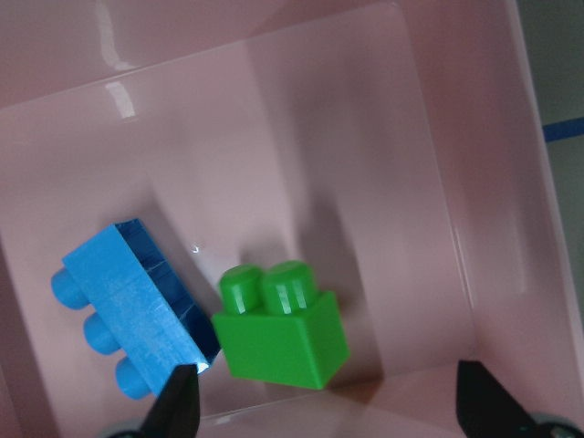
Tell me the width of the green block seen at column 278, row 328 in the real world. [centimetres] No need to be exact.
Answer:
roughly 7 cm
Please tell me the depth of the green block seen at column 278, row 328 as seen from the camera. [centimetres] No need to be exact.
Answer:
About 22 cm from the camera.
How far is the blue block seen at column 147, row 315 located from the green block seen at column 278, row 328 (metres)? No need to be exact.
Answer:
I'd say 0.08 m.
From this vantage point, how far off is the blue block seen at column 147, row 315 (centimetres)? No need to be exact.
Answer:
About 24 cm from the camera.
